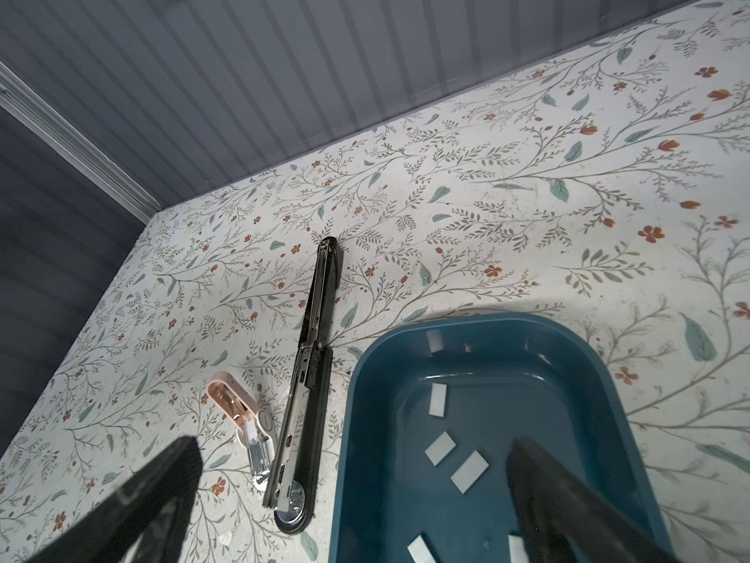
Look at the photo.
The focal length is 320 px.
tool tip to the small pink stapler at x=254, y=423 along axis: 0.160 m
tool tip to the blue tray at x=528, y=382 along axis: 0.120 m
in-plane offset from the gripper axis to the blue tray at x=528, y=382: right by 0.138 m, down by 0.093 m
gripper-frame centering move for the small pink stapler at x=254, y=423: left by 0.098 m, down by 0.181 m
